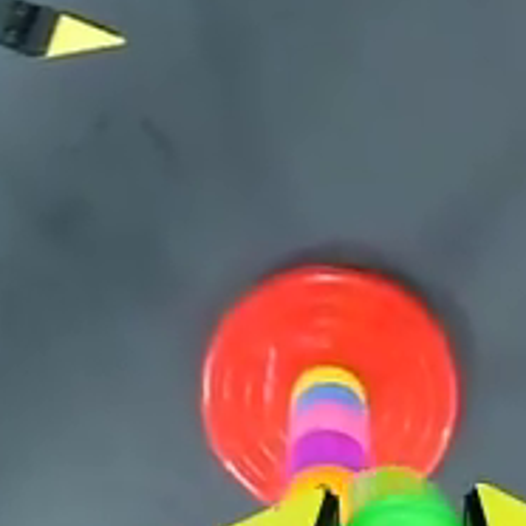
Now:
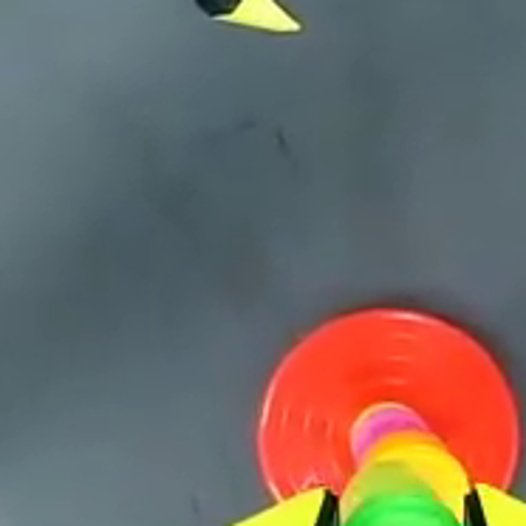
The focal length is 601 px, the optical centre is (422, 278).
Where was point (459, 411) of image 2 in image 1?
[391, 358]
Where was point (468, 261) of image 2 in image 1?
[364, 206]
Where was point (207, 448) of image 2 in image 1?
[166, 452]
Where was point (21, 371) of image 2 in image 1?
out of view
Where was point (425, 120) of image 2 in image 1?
[289, 69]
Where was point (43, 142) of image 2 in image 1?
out of view
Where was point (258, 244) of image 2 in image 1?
[155, 243]
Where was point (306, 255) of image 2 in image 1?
[204, 241]
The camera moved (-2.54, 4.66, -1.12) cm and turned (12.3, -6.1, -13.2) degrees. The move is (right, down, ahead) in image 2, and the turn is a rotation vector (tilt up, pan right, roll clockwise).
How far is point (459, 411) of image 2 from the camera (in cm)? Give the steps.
Same point in image 1: (391, 358)
Lens distortion: small
Without the rotation = (391, 358) rotated by (-12.3, 6.1, 13.2) degrees = (421, 492)
Shift in y = 492 - 411 = 81 px
Pixels from centre = 492 - 278 = 214 px
Depth = (focal length * move down - pixels from centre * move ahead) / shift = (601 * 4.66 - 214 * (-1.12)) / 81 = (2800.66 - (-239.68)) / 81 = 3040.34 / 81 = 37.5 cm
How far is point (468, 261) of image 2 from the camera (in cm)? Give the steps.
Same point in image 1: (364, 206)
Lens distortion: small
Without the rotation = (364, 206) rotated by (-12.3, 6.1, 13.2) degrees = (431, 331)
Shift in y = 331 - 261 = 70 px
Pixels from centre = 331 - 278 = 53 px
Depth = (focal length * move down - pixels from centre * move ahead) / shift = (601 * 4.66 - 53 * (-1.12)) / 70 = (2800.66 - (-59.36)) / 70 = 2860.02 / 70 = 40.9 cm
